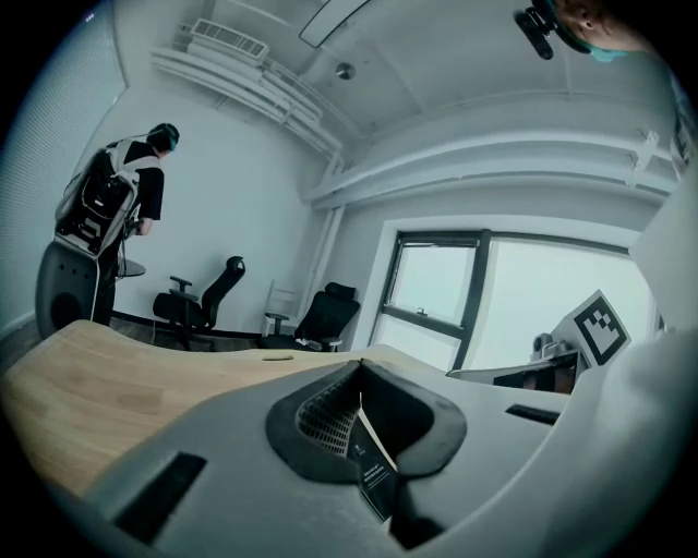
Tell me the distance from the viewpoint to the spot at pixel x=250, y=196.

1.75 m.

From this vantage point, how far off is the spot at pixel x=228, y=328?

1.74 m.

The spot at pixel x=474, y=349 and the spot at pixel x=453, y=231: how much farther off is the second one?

0.29 m.

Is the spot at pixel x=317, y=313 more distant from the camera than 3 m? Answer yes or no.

No.

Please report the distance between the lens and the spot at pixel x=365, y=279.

1.77 m.

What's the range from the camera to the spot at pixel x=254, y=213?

1.83 m.

